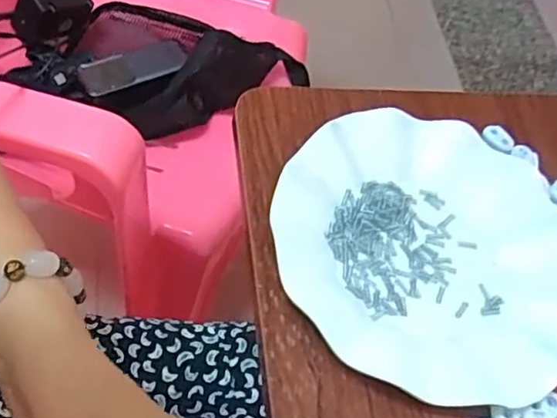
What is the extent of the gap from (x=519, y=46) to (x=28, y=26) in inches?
44.37

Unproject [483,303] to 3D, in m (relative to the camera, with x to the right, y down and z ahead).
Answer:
(0.120, 0.056, 0.389)

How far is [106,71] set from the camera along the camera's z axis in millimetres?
683

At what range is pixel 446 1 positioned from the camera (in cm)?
147.1

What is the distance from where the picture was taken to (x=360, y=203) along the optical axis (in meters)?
0.405

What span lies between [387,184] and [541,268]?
102 mm

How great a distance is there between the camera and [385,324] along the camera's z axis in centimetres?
36.6

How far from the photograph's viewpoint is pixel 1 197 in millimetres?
248

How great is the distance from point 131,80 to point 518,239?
1.454 ft

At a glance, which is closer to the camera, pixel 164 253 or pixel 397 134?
pixel 397 134

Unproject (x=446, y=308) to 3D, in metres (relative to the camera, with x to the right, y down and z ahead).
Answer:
(0.097, 0.059, 0.383)

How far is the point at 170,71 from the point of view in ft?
2.249

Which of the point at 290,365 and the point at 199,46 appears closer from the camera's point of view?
the point at 290,365

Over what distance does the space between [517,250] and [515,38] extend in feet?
3.936

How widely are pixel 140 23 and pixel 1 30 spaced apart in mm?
174

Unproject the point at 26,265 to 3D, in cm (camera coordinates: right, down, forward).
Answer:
(-9.7, 2.2, 22.4)

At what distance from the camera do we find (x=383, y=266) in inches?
15.27

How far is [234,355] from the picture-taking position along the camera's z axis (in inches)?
18.34

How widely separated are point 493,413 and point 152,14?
58.6 centimetres

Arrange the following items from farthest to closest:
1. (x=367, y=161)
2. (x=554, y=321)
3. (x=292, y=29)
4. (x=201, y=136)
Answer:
1. (x=292, y=29)
2. (x=201, y=136)
3. (x=367, y=161)
4. (x=554, y=321)

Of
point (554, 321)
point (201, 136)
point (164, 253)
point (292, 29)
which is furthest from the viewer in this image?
point (292, 29)

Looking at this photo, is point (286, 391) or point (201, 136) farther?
point (201, 136)

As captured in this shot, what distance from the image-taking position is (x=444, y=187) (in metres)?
0.426
